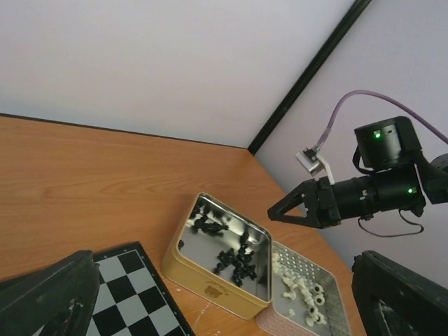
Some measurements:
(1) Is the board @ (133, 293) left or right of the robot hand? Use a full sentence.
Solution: For alignment with the board @ (133, 293), the direction of travel is left.
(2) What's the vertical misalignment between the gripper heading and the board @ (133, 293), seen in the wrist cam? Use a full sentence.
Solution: Viewed through the wrist-mounted camera, the board @ (133, 293) is displaced vertically from the gripper's boresight by 23.4 centimetres down.
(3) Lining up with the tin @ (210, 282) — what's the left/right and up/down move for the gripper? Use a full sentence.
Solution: To line the gripper up with the tin @ (210, 282), it should move 2.3 centimetres to the left and 26.5 centimetres down.
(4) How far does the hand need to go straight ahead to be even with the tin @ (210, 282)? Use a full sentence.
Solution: Along the tool axis, the tin @ (210, 282) sits beyond the tool tip by 23.7 centimetres.
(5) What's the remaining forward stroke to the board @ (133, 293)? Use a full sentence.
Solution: Along where the gripper points, the separation between its tips and the board @ (133, 293) is 18.9 centimetres.
